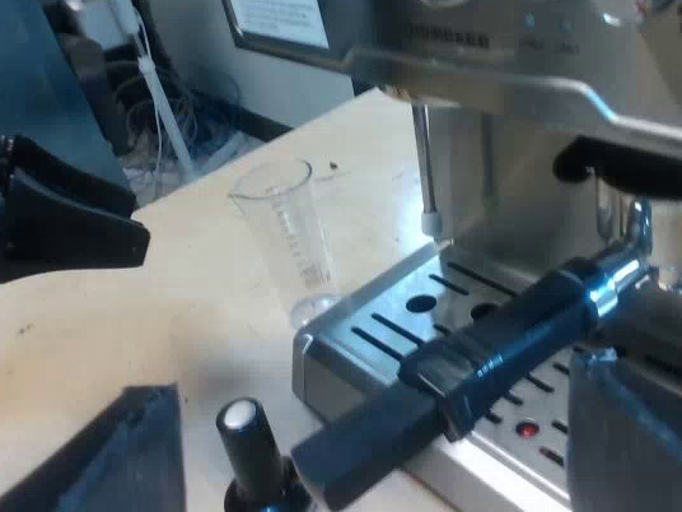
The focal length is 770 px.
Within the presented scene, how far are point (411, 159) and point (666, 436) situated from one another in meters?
0.664

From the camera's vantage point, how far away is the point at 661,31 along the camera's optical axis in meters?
0.191

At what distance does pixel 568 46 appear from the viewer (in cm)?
21.7

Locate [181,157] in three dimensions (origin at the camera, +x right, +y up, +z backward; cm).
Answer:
(-48.8, 30.2, -239.7)

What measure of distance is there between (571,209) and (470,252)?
9.9 centimetres

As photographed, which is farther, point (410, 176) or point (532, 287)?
point (410, 176)

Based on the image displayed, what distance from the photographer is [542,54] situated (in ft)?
0.740

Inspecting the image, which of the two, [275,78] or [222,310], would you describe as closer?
[222,310]

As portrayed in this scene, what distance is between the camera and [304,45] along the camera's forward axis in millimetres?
326

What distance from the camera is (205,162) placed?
8.299ft

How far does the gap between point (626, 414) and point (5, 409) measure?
0.542 meters

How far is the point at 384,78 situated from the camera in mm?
293

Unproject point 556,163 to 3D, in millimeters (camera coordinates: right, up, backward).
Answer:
(85, 36, -304)

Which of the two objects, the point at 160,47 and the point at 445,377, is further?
the point at 160,47

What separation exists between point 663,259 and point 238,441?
0.721ft

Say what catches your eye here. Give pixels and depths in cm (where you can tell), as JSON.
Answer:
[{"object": "slotted drip tray", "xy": [454, 282], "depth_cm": 47.1}, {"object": "glass", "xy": [286, 237]}, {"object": "black knob", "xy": [257, 461], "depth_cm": 40.0}, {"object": "steam wand", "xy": [425, 173], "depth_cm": 45.5}]

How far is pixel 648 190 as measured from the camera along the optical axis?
0.273 m

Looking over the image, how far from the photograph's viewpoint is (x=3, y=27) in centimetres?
148.9
